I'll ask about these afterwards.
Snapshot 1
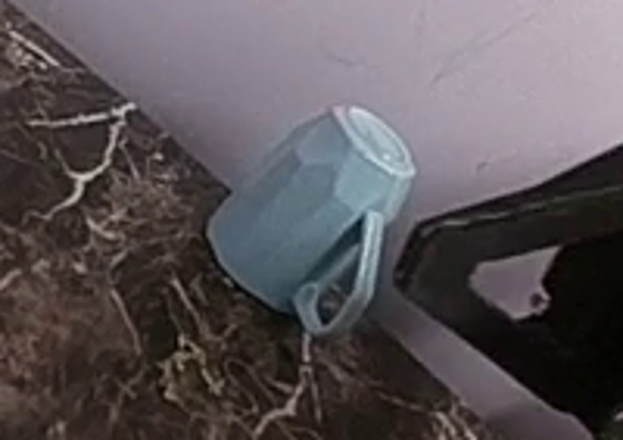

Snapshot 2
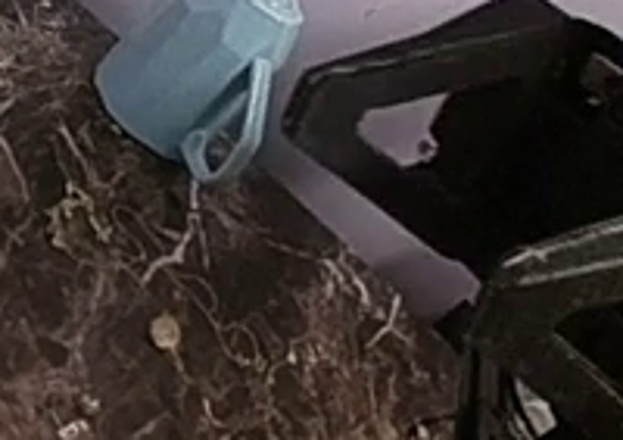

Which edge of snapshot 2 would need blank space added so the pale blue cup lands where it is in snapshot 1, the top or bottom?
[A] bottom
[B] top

B

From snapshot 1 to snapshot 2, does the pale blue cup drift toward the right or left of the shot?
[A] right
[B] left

B

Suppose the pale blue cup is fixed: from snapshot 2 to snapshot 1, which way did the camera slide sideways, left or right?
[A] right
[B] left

B

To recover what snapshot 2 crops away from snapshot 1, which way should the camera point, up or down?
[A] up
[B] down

A

